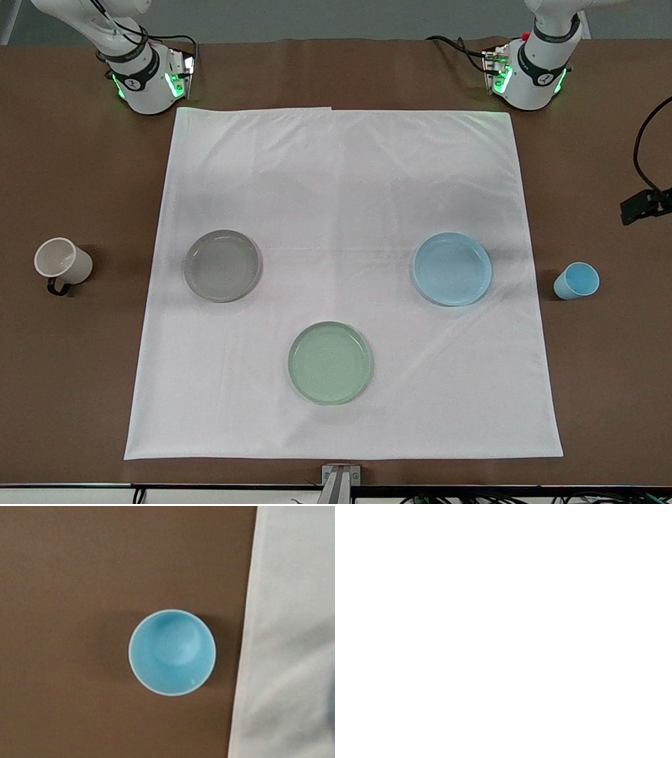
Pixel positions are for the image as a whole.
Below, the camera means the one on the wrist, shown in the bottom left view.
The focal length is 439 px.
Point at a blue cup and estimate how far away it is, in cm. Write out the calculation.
Pixel: (173, 652)
Opposite edges: (172, 609), (172, 696)
Apparent size = 696 − 609 = 87 px
Actual size ≈ 8.9 cm
Distance = focal length × actual size / apparent size = 439 × 8.9 / 87 = 44.9 cm
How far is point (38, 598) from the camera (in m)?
0.467
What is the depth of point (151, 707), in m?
0.485
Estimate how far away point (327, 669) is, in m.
0.462
